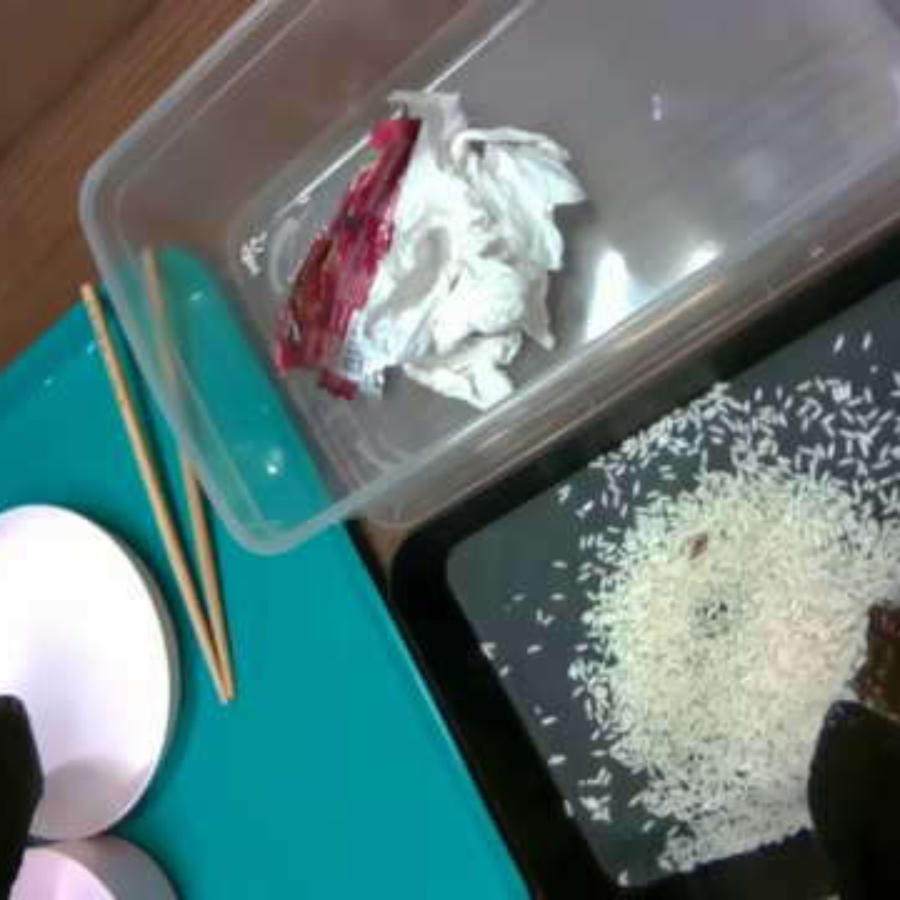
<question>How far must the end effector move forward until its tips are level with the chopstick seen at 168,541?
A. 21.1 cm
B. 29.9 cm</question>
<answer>B</answer>
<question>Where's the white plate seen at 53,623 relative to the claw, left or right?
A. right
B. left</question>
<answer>B</answer>
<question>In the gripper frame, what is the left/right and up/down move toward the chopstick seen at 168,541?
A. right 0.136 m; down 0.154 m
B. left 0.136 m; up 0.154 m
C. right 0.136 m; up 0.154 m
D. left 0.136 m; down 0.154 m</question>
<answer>D</answer>
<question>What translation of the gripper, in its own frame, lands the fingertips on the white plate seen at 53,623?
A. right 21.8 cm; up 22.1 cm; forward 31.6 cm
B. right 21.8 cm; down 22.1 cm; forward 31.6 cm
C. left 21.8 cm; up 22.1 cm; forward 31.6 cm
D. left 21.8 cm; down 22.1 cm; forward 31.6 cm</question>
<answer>D</answer>
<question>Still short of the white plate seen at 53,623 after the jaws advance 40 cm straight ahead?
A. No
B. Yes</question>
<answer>A</answer>
